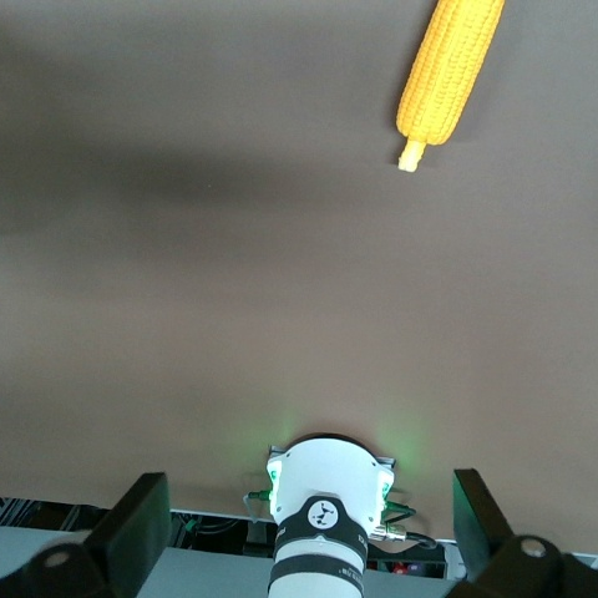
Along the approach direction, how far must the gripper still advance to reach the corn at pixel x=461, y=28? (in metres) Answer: About 0.211 metres.
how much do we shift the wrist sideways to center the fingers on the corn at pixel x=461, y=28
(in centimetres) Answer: Right: 9.8 centimetres.
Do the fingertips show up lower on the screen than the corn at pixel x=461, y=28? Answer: Yes.
